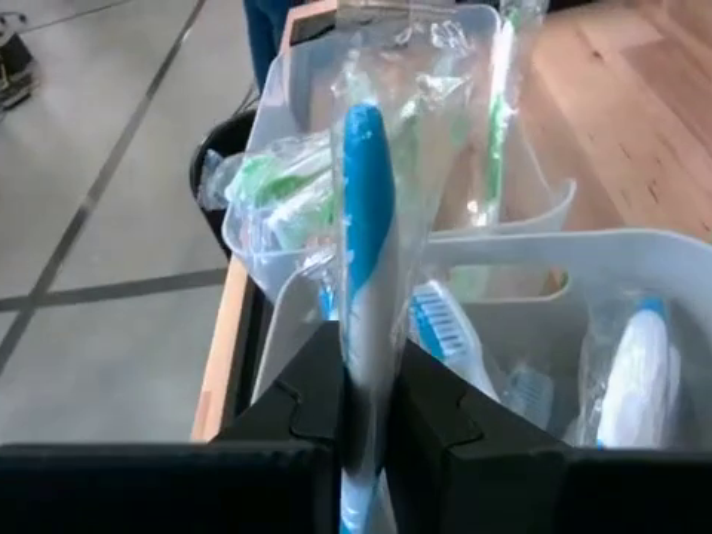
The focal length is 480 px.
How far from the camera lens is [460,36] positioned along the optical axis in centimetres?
29.8

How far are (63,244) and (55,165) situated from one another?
2.547 feet

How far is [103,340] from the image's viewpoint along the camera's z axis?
1.494 metres

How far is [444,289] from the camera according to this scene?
166mm

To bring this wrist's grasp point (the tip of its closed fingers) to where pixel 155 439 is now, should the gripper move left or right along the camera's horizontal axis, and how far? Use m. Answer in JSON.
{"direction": "left", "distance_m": 0.525}

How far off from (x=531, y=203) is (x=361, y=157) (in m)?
0.240

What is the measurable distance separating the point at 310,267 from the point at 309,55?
0.746 feet

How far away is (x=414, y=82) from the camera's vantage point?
290 millimetres

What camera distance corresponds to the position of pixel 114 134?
8.292 feet

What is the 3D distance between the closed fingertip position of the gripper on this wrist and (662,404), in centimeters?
8.5

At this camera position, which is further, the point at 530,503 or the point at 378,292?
the point at 378,292

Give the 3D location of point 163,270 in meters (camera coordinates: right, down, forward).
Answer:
(-0.691, 0.013, 1.673)

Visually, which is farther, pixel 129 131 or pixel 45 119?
pixel 45 119

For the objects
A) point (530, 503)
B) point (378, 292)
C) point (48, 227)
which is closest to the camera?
point (530, 503)

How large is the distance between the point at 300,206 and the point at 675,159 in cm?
23.3

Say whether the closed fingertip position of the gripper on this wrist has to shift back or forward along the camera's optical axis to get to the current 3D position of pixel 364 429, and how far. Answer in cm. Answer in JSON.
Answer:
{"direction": "back", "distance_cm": 2.7}

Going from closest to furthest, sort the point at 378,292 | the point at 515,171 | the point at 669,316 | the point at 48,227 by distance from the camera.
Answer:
1. the point at 378,292
2. the point at 669,316
3. the point at 515,171
4. the point at 48,227

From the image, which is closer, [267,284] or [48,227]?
[267,284]

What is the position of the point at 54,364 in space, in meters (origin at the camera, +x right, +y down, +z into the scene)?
(-0.978, 0.315, 1.467)

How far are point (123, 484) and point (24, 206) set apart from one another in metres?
2.749

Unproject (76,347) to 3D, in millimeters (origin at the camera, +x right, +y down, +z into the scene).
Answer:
(-920, 266, 1500)

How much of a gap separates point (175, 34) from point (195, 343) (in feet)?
9.608

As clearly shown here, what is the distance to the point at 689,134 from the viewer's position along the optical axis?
0.302 metres

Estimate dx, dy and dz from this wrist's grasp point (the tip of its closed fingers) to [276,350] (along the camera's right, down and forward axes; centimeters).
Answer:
(-2.7, 0.7, 4.5)

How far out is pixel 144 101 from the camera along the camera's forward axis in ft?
8.919

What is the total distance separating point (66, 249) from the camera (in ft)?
6.238

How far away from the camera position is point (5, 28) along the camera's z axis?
387.3 centimetres
